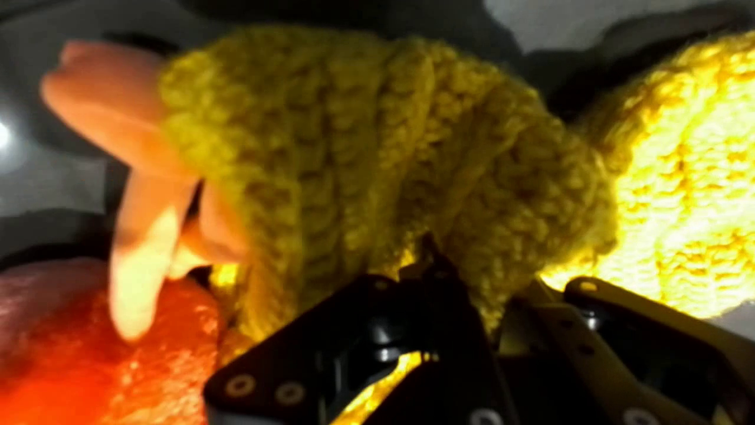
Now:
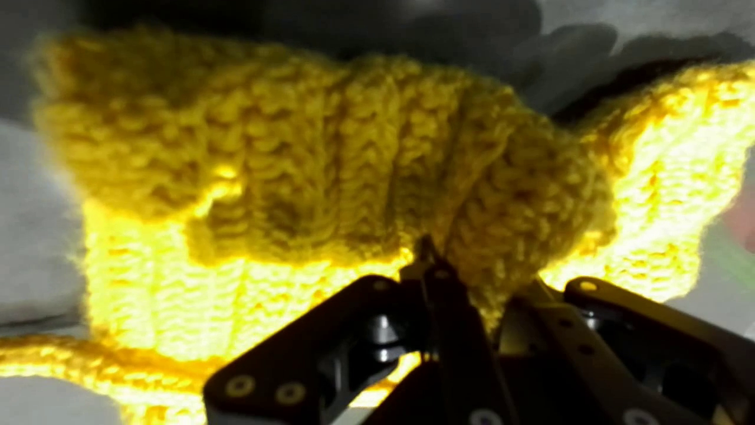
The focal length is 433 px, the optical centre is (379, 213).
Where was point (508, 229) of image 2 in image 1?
moved
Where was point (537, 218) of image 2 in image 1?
moved
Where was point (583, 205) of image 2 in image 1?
moved
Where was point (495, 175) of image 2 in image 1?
moved
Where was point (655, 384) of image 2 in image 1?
on the gripper
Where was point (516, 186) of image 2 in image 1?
moved
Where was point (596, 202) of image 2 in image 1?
moved
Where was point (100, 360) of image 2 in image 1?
hidden
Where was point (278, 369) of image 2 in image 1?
on the gripper
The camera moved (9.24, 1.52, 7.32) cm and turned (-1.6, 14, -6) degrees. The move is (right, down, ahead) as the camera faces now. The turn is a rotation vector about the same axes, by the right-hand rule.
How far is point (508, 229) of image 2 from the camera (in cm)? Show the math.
Match in image 1: it moved, so can't triangulate
Estimated depth: about 12.6 cm
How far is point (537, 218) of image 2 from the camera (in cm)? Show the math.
Match in image 1: it moved, so can't triangulate
Estimated depth: about 12.5 cm
